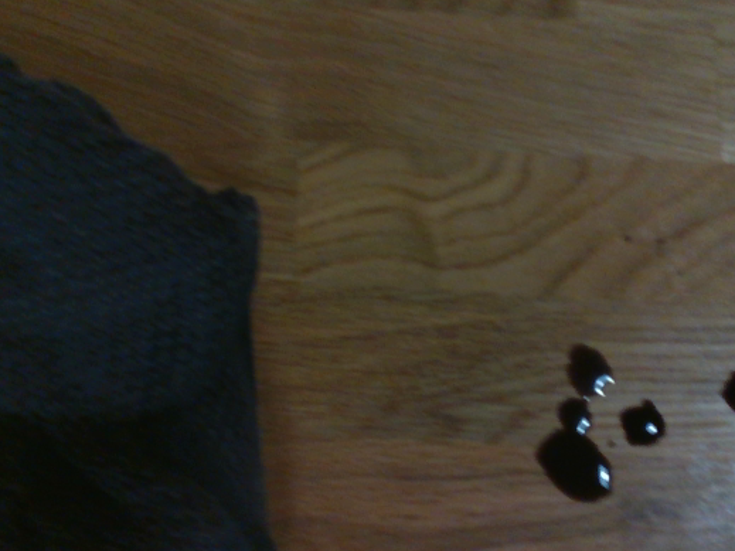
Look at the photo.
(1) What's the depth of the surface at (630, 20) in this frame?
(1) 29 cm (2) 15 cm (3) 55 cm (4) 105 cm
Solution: (1) 29 cm
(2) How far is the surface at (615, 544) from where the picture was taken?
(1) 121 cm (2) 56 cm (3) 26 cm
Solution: (3) 26 cm
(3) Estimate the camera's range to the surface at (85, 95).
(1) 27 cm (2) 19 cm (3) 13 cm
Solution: (1) 27 cm
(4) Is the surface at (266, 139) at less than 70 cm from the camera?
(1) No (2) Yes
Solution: (2) Yes
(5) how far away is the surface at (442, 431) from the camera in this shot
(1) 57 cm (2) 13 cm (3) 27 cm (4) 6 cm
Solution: (3) 27 cm
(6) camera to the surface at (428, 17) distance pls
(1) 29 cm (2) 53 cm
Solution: (1) 29 cm
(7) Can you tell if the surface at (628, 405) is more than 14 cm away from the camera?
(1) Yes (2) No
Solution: (1) Yes
